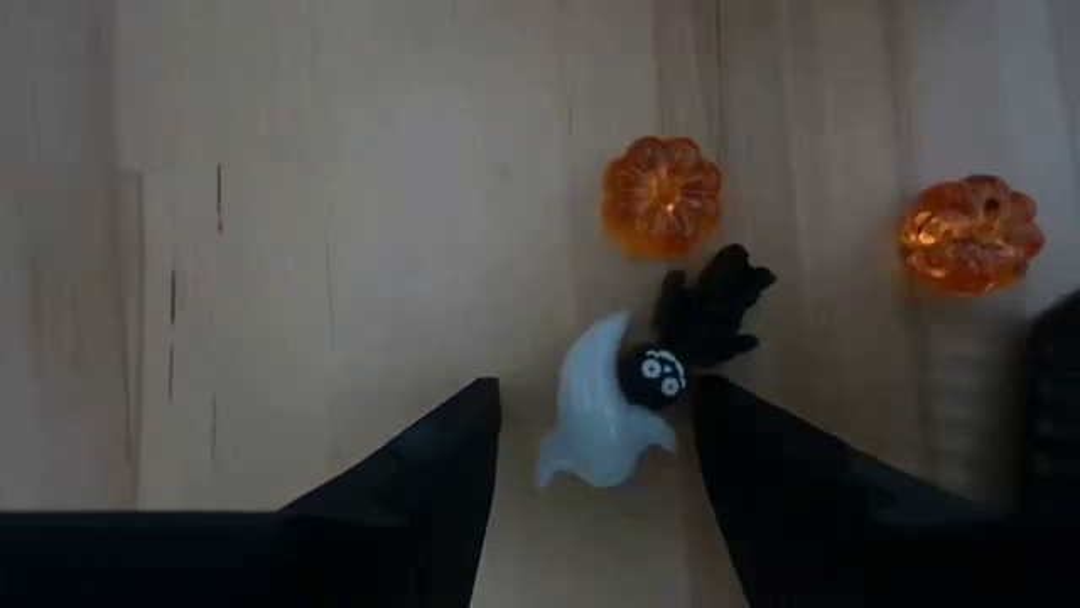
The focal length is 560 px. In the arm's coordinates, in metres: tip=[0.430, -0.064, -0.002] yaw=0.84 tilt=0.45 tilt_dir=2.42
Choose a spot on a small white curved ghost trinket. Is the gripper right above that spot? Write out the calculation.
Small white curved ghost trinket: pixel (610, 429)
Spot straight below the gripper: (595, 399)
Offset right in the picture ~ 0.001 m
Offset up in the picture ~ -0.004 m
Picture right, in the arm's axes = (cos(yaw), sin(yaw)) = (cos(0.84), sin(0.84)) = (0.667, 0.745)
Picture up, in the arm's axes = (-sin(yaw), cos(yaw)) = (-0.745, 0.667)
Move = offset right * picture right + offset up * picture up = 0.001 * (0.667, 0.745) + (-0.004) * (-0.745, 0.667) = (0.004, -0.002) m
Target = tip + move = (0.430, -0.064) + (0.004, -0.002) = (0.434, -0.066) m
Length of the move = sqrt(0.004**2 + (-0.002)**2) = 0.004 m
Lined up (within 0.02 m)? 0.004 < 0.02, so yes
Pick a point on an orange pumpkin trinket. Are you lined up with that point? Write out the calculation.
Orange pumpkin trinket: pixel (972, 238)
Spot straight below the gripper: (595, 399)
Offset right in the picture ~ 0.070 m
Offset up in the picture ~ 0.030 m
Picture right, in the arm's axes = (cos(yaw), sin(yaw)) = (cos(0.84), sin(0.84)) = (0.667, 0.745)
Picture up, in the arm's axes = (-sin(yaw), cos(yaw)) = (-0.745, 0.667)
Move = offset right * picture right + offset up * picture up = 0.070 * (0.667, 0.745) + 0.030 * (-0.745, 0.667) = (0.024, 0.072) m
Target = tip + move = (0.430, -0.064) + (0.024, 0.072) = (0.454, 0.008) m
Length of the move = sqrt(0.024**2 + 0.072**2) = 0.076 m
Lined up (within 0.02 m)? 0.076 >= 0.02, so no
